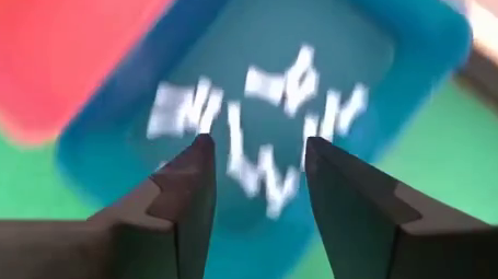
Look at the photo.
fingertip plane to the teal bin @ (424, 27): 0.091 m
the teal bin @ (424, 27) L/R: right
